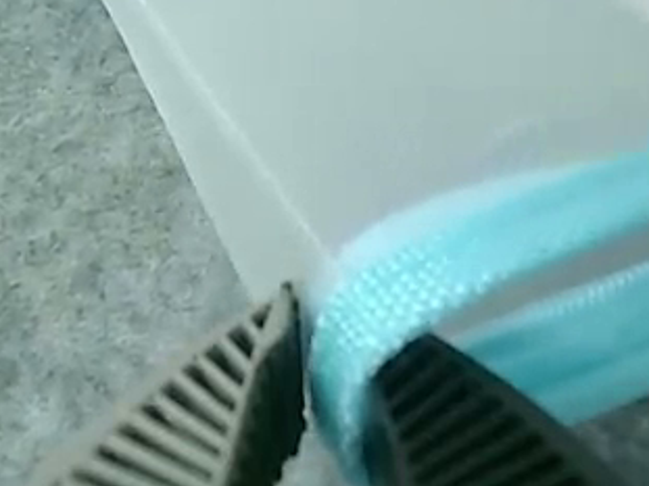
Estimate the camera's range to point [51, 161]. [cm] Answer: 23 cm
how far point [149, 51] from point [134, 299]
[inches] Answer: 2 in
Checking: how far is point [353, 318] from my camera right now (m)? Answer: 0.12 m
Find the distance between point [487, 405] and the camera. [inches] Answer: 4 in
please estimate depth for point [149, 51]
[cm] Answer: 22 cm
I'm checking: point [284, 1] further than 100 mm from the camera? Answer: Yes
